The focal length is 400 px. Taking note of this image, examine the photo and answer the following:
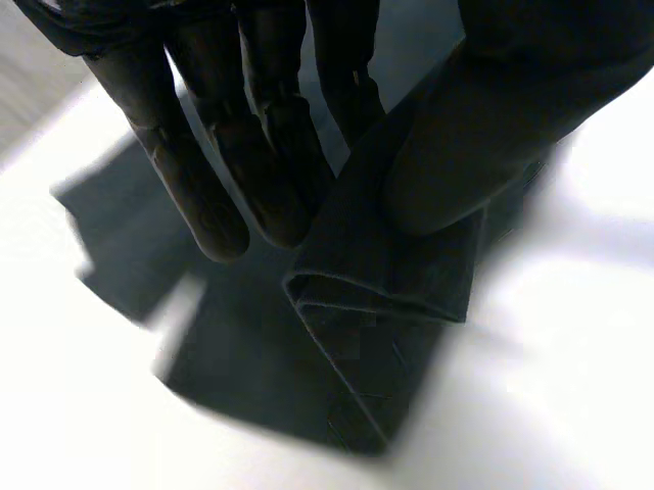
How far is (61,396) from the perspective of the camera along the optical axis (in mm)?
235

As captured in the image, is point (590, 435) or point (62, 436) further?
point (62, 436)

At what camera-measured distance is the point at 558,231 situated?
0.223 meters

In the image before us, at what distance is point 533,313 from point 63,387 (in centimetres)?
26.9

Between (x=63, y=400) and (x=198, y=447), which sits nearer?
(x=198, y=447)

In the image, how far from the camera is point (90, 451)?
0.207 metres

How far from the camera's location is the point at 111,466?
0.656ft

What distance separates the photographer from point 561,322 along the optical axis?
0.195 metres

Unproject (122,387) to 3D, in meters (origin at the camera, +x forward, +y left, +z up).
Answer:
(0.225, 0.117, -0.079)

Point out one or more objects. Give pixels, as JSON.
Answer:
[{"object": "cloth", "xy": [389, 295]}]

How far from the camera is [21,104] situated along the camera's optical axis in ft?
2.105

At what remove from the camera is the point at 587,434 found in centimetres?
16.8

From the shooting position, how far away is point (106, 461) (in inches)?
7.95

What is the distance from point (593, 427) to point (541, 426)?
0.068ft

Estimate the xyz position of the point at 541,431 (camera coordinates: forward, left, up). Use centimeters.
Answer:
(17.1, -9.2, -7.9)

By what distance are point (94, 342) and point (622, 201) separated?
1.072 ft

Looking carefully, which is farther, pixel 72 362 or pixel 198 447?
pixel 72 362
